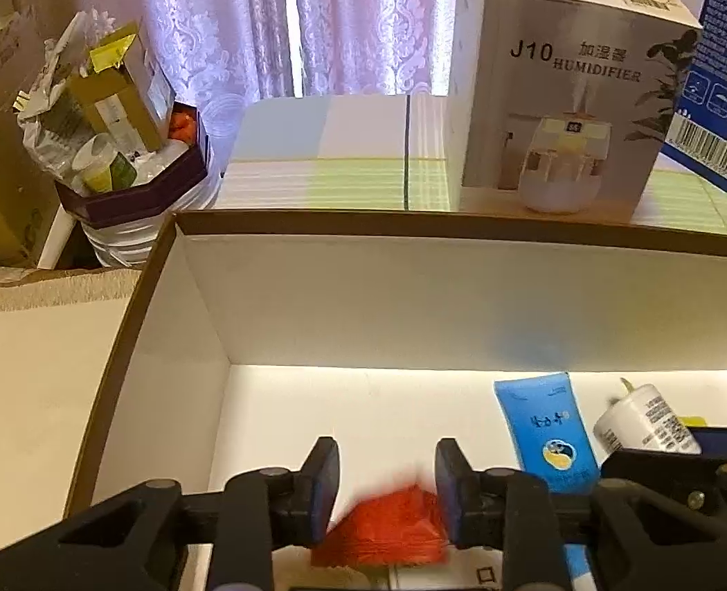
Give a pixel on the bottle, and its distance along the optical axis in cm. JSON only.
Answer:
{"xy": [643, 422], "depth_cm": 14.2}

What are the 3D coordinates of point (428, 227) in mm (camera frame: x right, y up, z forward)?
(26, 27, 204)

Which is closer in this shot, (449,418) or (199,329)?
(199,329)

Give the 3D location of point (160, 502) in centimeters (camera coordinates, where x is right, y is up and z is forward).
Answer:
(-3.9, -3.9, 8.7)

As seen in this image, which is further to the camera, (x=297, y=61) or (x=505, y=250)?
(x=297, y=61)

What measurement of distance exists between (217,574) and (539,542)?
0.160 ft

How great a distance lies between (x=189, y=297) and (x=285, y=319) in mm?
50

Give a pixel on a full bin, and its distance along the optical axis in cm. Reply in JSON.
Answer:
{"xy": [127, 162], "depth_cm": 78.4}

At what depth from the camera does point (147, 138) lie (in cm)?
80.2

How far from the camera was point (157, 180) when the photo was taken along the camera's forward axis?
2.635 feet

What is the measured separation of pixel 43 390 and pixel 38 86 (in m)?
0.499

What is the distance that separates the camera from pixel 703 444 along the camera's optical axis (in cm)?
13.7

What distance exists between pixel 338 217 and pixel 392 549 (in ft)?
0.415

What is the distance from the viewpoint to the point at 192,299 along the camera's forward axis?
0.229 m

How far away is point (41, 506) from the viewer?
0.491 meters

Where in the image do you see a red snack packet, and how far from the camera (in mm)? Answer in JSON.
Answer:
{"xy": [380, 533], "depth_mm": 138}

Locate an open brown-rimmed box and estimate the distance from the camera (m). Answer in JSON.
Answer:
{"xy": [473, 328], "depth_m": 0.252}

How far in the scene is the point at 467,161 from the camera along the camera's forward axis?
31.5 cm

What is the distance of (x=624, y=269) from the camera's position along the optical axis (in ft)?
0.691

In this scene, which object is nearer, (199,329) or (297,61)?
(199,329)

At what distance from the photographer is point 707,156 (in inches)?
15.66

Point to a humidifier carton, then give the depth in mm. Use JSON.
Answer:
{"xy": [570, 93], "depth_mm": 267}
